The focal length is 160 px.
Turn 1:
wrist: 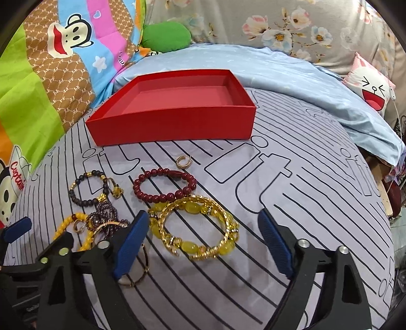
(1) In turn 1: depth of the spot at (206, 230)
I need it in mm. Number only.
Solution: 132
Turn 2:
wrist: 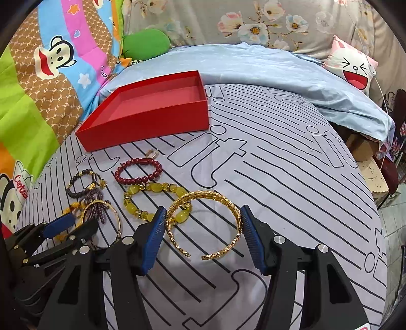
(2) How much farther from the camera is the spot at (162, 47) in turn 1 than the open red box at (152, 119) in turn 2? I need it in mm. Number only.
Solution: 503
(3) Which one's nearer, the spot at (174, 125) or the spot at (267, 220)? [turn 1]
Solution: spot at (267, 220)
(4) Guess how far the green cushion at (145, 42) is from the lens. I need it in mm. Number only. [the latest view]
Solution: 723
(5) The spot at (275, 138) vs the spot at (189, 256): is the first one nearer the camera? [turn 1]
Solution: No
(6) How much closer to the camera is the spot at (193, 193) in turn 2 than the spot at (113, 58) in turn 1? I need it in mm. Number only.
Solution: 244
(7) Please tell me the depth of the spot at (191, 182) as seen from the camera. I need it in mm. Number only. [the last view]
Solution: 181
